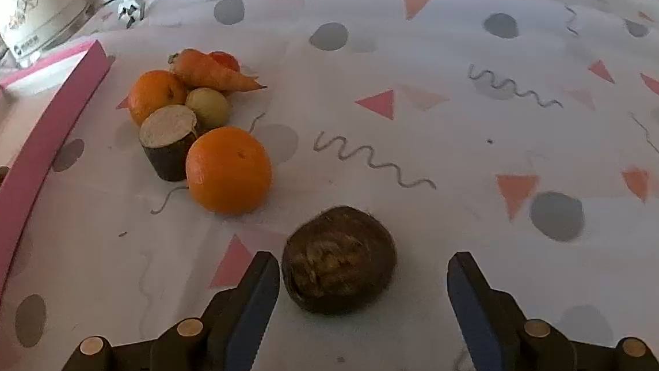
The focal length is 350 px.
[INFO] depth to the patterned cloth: 18.7 cm.
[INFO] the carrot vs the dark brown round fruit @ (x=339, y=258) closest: The dark brown round fruit.
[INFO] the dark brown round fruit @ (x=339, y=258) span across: 4.3 cm.
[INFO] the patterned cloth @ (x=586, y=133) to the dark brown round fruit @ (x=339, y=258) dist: 16.8 cm.
